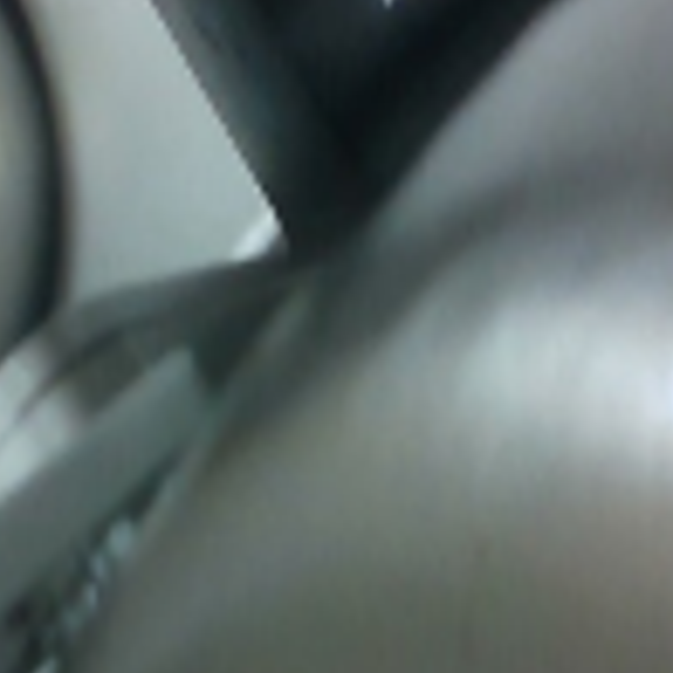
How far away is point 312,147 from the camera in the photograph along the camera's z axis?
419mm

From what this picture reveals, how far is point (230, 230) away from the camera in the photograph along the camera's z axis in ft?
1.102

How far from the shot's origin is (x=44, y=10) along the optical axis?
34.3 cm

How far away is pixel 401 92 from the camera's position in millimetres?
462

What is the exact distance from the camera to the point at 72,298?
343mm

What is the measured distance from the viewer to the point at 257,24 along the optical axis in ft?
1.465

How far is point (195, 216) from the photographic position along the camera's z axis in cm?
33.8

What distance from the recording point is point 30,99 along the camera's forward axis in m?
0.343

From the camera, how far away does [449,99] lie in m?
0.459
